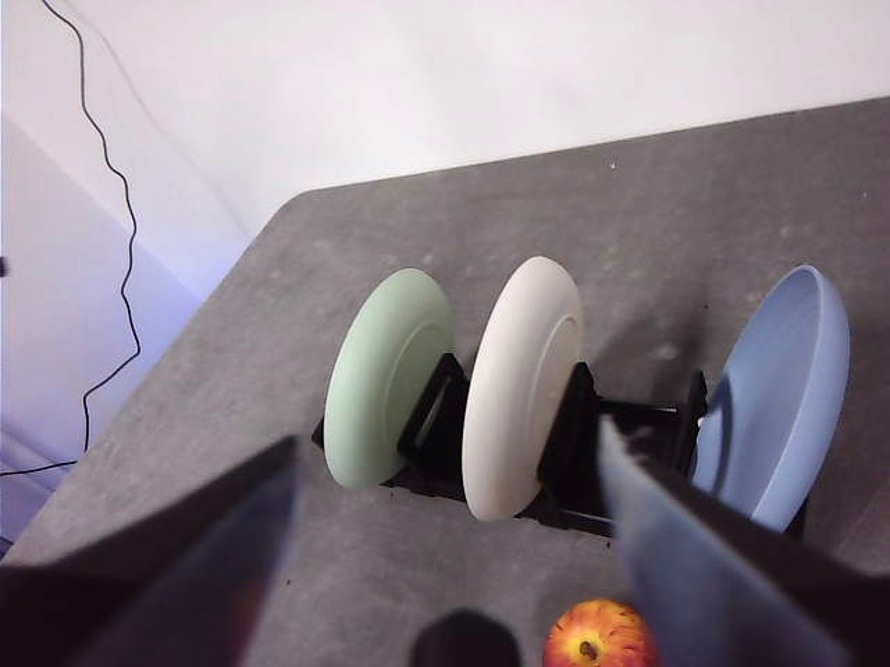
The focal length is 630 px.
Tell me which way the apple should move sideways to be centred in the frame.
A: right B: left
Answer:
B
From the green plate at (x=399, y=334), is the gripper toward the right or left edge of the image?
A: left B: right
Answer:
B
To place the green plate at (x=399, y=334) at the apple, would a person move it down or up in the picture?
A: up B: down
Answer:
B
Would the fingertips stop short of being level with the green plate at (x=399, y=334) if the gripper moved 20 centimeters the way it points?
A: No B: Yes
Answer:
B
